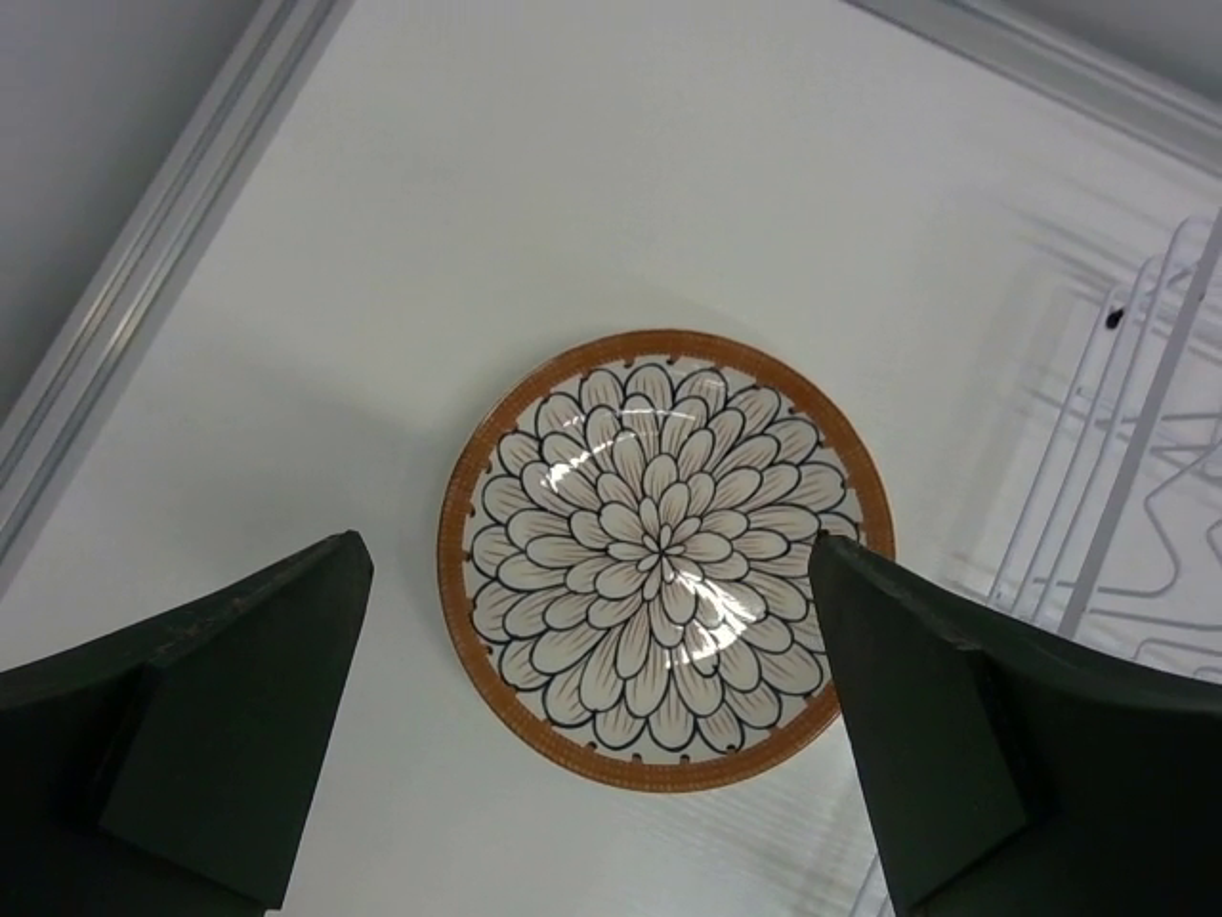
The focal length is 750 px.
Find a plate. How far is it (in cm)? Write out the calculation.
Location: (642, 497)
Endpoints: (581, 772), (733, 342)
Size in pixels = √((733 − 581)² + (772 − 342)²) = 456 px
Physical size ≈ 20.5 cm
Distance = focal length × physical size / size in pixels = 750 × 20.5 / 456 = 33.7 cm
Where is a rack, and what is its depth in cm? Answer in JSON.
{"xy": [1110, 564], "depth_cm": 37.6}
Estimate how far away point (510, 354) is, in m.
0.37
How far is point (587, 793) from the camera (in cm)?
34.4
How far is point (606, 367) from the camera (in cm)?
35.3
